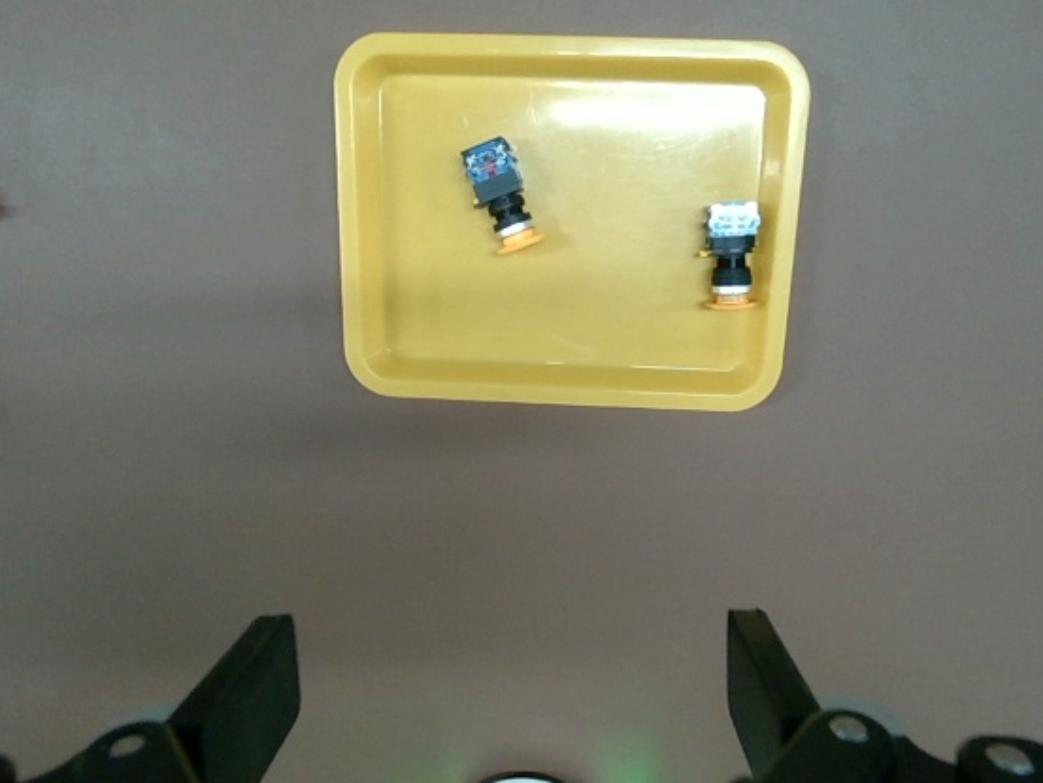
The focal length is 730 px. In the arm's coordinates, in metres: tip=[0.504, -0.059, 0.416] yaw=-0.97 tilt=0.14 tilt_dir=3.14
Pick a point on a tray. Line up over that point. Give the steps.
Tray: at (425, 321)
Going straight down, the gripper lands at: (583, 312)
Error right in the picture: about -0.125 m
Error up in the picture: about -0.006 m
Picture right, in the arm's axes = (cos(yaw), sin(yaw)) = (cos(-0.97), sin(-0.97)) = (0.565, -0.825)
Picture up, in the arm's axes = (-sin(yaw), cos(yaw)) = (0.825, 0.565)
Move = error right * picture right + error up * picture up = -0.125 * (0.565, -0.825) + (-0.006) * (0.825, 0.565) = (-0.076, 0.100) m
New position = tip + move = (0.504, -0.059) + (-0.076, 0.100) = (0.428, 0.041) m
Length of the move = sqrt((-0.076)^2 + 0.100^2) = 0.126 m
Lined up before the move (within 0.02 m)? 0.126 >= 0.02, so no
